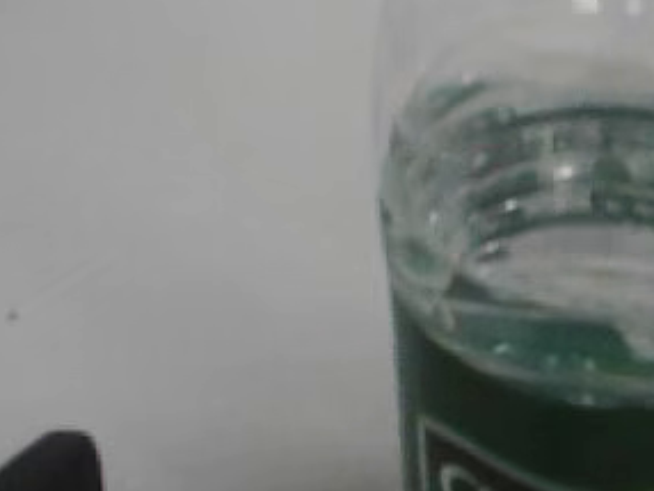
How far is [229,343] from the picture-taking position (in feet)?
0.82

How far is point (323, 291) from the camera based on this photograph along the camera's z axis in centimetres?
26.1

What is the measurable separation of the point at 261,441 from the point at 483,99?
138 mm

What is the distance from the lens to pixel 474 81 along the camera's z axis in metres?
0.33

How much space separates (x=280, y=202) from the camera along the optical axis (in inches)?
11.47

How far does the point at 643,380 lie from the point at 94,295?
168 mm

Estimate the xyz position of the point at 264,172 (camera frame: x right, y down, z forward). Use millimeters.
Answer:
(-17, -20, 302)

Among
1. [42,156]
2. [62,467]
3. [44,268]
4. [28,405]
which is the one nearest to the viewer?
[62,467]

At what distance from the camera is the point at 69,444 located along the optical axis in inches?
4.66

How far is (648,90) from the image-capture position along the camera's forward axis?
0.32 meters

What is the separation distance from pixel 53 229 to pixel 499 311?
0.18m

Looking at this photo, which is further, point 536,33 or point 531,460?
point 536,33

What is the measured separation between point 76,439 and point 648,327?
0.06 m

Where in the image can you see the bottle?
[620, 423]

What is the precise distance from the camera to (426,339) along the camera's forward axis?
0.14 metres

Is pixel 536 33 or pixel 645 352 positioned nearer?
pixel 645 352

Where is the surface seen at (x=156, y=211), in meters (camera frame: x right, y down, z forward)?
(-0.043, -0.009, 0.292)

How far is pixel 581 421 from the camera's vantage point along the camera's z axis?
4.97 inches
